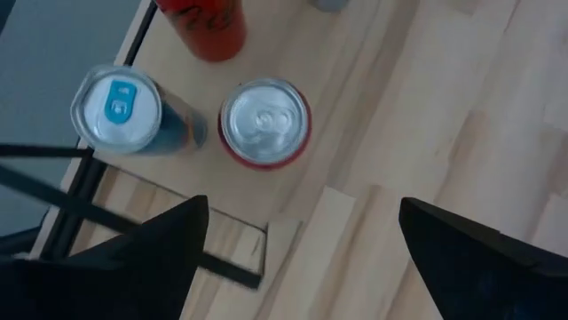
hmm, the blue-tabbed slim can at [120, 109]... left of my hand or right?

It's left for the blue-tabbed slim can at [120, 109].

From the wrist cam's point of view, where is the red can at [264, 122] relative to the gripper's aim, horizontally and vertically?

It needs 2.4cm left and 1.7cm up.

which way in the cam pic up or down so the jaws face the blue-tabbed slim can at [120, 109]

Nudge it up.

